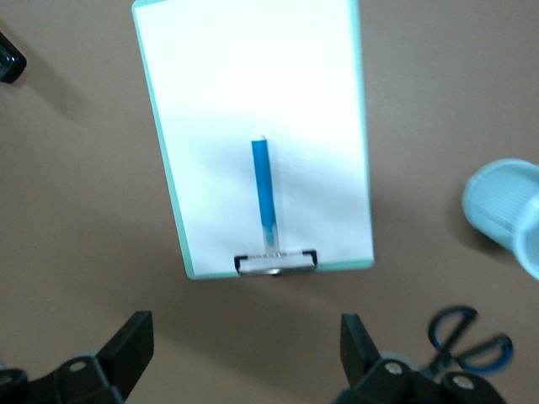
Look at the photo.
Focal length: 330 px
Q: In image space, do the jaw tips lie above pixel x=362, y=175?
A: no
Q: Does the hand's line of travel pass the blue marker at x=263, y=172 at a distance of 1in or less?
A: no
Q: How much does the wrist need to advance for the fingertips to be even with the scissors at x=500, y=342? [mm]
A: 189mm
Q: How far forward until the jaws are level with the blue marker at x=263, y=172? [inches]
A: 7.6in
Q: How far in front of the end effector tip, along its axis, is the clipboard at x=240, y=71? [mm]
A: 191mm
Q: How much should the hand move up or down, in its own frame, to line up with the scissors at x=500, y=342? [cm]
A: 12.3cm down
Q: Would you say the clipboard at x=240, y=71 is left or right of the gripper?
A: left
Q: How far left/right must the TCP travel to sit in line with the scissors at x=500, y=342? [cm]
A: 27.4cm to the right
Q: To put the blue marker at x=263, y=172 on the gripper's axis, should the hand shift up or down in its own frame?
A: up
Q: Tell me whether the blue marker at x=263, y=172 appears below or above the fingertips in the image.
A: above
